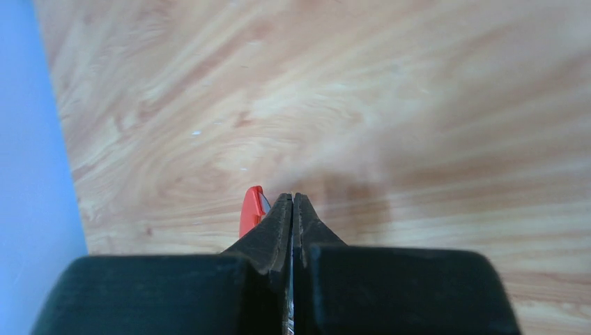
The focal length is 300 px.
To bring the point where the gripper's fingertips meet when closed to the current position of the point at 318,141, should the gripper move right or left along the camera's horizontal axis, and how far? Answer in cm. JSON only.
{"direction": "right", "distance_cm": 2.5}

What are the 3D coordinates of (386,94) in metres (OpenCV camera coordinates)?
(0.056, -0.042, 0.176)

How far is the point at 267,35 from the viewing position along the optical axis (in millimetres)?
231

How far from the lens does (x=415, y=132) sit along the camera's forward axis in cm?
16.8

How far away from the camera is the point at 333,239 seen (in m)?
0.09

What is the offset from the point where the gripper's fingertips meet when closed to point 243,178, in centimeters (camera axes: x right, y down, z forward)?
(-3.8, -0.7, 12.2)

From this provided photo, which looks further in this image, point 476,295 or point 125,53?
point 125,53

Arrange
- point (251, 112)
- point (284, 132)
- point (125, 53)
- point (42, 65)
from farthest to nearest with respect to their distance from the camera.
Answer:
1. point (42, 65)
2. point (125, 53)
3. point (251, 112)
4. point (284, 132)

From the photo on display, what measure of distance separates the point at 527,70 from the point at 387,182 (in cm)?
8.7

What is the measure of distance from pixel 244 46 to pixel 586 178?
0.755 feet

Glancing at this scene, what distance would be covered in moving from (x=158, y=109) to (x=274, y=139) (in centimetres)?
19.5

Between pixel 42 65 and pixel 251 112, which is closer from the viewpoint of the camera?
pixel 251 112

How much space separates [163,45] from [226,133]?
0.14 metres

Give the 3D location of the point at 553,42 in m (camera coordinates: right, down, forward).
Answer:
(0.111, -0.052, 0.126)

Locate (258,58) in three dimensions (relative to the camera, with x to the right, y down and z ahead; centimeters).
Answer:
(-2.8, -8.6, 24.0)

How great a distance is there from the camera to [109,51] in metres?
0.43

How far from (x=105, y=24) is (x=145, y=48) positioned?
13.1 centimetres

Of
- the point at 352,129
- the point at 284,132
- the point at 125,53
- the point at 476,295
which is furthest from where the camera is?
the point at 125,53

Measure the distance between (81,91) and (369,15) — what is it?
558 millimetres

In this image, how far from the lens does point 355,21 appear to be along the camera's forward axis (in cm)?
18.3

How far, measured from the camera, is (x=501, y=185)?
0.474 ft

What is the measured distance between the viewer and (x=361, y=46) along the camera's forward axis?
0.18m

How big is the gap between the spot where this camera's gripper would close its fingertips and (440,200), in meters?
0.09

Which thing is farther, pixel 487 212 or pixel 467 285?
pixel 487 212

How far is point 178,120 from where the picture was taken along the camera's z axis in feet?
1.09

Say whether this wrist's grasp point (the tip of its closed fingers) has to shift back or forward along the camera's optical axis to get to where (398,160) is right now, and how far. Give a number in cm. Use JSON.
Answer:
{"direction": "forward", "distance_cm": 2.7}

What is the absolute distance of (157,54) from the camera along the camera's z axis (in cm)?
34.4
